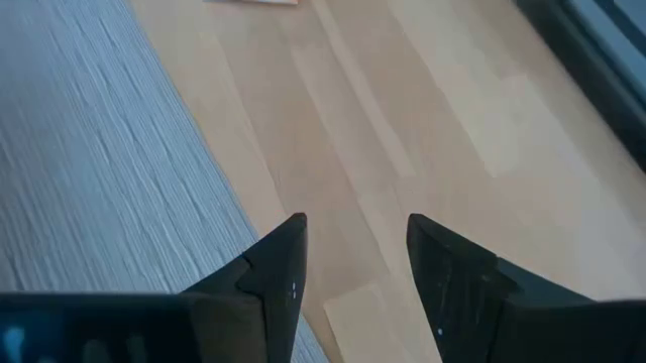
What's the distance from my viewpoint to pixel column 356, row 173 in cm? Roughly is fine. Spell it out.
twenty-three centimetres
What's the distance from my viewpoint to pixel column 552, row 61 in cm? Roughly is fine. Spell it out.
twenty-six centimetres
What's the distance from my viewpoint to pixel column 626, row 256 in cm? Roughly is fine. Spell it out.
twenty-one centimetres
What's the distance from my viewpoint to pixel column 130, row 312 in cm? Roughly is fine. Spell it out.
three centimetres
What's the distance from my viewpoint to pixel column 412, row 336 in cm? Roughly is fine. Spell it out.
twenty centimetres
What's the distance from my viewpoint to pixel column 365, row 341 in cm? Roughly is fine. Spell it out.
twenty centimetres
